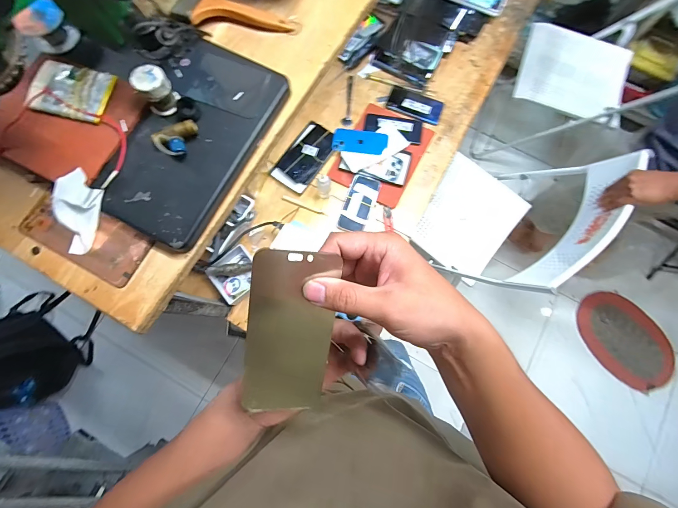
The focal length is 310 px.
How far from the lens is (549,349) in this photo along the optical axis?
1363mm

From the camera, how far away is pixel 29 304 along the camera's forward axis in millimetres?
1365

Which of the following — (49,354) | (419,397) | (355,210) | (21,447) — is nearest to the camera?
(419,397)

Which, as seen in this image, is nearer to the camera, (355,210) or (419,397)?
(419,397)

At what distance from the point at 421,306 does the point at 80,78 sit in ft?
1.528

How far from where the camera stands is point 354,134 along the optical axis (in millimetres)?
808

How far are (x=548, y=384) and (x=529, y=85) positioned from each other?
1.232 meters

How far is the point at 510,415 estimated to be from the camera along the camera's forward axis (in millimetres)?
257

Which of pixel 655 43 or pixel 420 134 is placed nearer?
pixel 420 134

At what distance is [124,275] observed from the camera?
359mm

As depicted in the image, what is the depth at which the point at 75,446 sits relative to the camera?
0.915 m

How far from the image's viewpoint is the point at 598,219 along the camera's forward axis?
71.9 cm

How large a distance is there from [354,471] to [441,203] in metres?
0.936

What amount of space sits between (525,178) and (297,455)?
1.046 metres

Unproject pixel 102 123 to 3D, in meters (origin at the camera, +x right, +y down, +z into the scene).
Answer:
(-0.280, -0.155, 0.368)

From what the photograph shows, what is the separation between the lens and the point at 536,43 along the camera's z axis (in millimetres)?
1093

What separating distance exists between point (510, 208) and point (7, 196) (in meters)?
1.193

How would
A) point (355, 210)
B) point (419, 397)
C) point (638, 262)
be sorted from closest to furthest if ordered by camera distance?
point (419, 397), point (355, 210), point (638, 262)

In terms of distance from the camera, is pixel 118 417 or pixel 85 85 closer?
pixel 85 85

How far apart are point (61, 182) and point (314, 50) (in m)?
0.349

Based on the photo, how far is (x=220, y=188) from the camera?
0.368m

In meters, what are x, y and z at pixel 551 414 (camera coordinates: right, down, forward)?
(0.179, 0.135, 0.262)

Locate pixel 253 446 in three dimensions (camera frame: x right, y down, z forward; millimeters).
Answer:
(-82, 184, 298)
